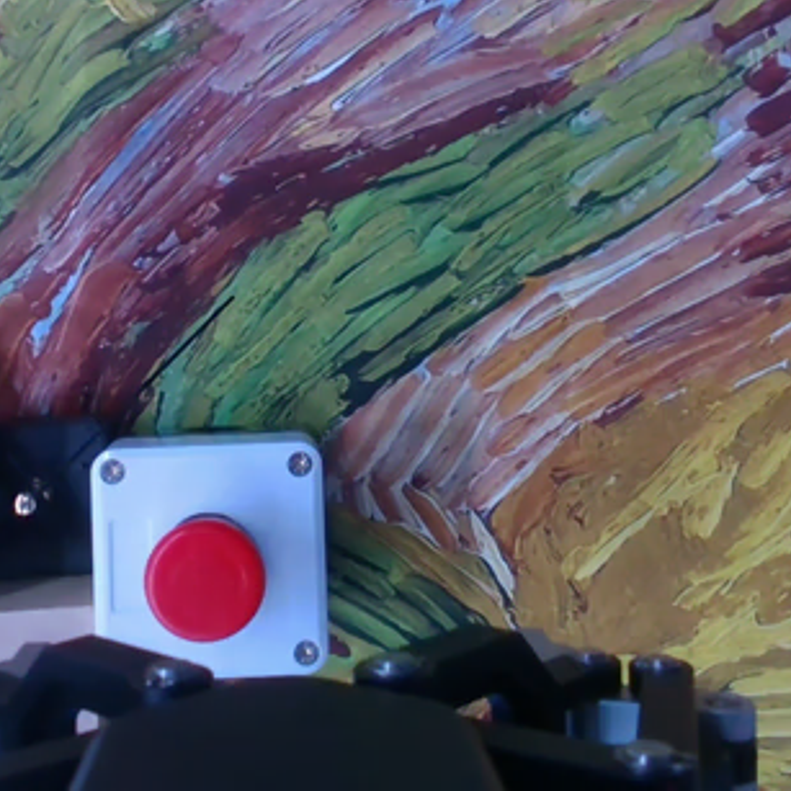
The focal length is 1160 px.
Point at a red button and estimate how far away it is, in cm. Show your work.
Pixel: (207, 575)
Edge pixels: (204, 519), (204, 640)
Size in the image = 640 − 519 = 121 px
Real size ≈ 3.4 cm
Depth = focal length × real size / size in the image = 1160 × 3.4 / 121 = 32.6 cm
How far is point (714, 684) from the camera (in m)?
0.429
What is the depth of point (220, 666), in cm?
35.5
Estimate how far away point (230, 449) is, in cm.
35.7
